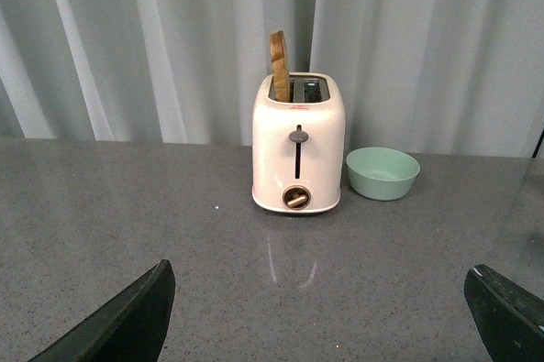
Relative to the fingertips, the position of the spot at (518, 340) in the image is lower.
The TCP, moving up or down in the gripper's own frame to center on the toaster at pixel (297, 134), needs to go 4 in down.
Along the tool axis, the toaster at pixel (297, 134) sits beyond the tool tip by 14 in.
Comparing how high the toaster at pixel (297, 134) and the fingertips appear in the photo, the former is higher.
